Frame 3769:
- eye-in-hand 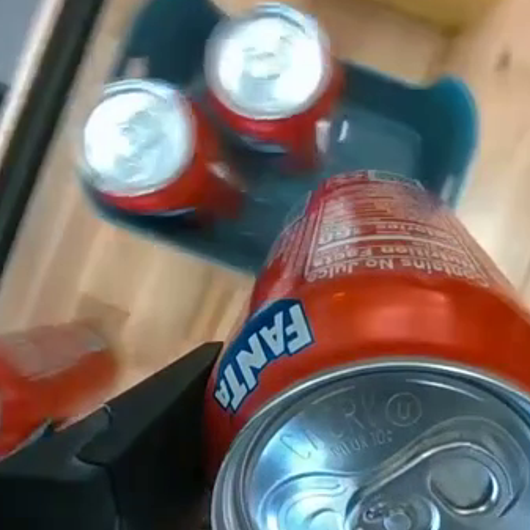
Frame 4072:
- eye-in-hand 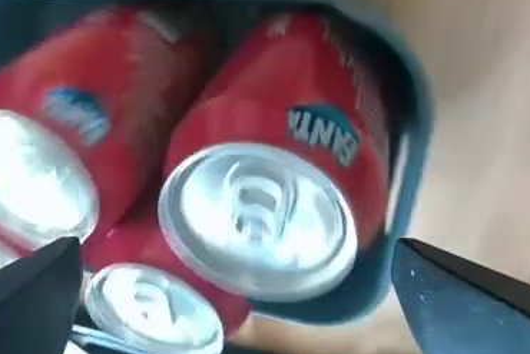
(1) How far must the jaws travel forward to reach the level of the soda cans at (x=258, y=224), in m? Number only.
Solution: 0.020
